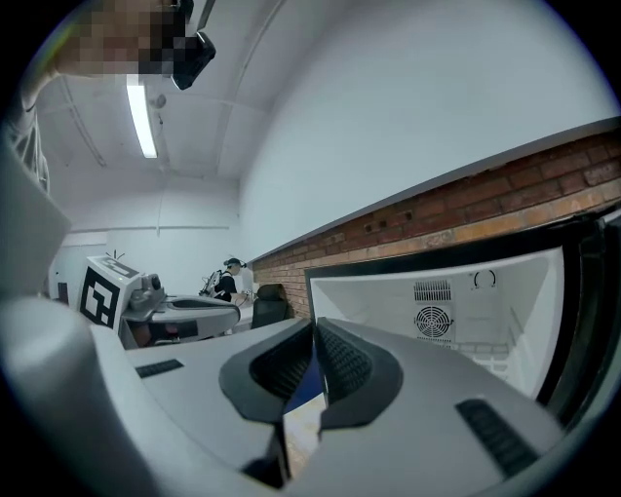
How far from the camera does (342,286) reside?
0.354 metres

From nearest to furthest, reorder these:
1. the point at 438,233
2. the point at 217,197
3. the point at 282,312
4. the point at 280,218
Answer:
the point at 438,233, the point at 280,218, the point at 282,312, the point at 217,197

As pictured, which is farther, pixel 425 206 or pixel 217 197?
pixel 217 197

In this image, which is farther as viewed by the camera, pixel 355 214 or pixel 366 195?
pixel 355 214

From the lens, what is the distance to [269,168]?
1264 mm

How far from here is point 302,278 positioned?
113.3 cm

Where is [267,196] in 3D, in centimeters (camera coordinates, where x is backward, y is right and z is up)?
(-131.8, -40.4, 48.9)

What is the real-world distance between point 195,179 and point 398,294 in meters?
3.328

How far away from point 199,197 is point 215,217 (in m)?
0.502

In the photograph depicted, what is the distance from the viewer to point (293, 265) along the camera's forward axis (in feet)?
4.065

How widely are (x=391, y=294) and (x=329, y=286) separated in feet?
0.597

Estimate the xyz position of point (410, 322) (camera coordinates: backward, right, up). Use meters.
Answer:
(-0.311, 0.254, -0.189)

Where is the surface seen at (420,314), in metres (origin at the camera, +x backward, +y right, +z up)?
(-0.287, 0.262, -0.158)

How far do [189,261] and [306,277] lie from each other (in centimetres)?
263.9

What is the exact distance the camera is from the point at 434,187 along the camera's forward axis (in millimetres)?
366

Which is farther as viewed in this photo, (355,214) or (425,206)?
(355,214)

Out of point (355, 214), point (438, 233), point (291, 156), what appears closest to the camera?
point (438, 233)

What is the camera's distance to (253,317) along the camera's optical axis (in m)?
1.479

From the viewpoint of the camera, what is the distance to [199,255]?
85.13 inches

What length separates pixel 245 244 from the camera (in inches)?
86.10

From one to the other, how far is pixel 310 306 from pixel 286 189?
891 millimetres

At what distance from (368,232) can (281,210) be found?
26.57 inches

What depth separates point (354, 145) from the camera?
0.511 m
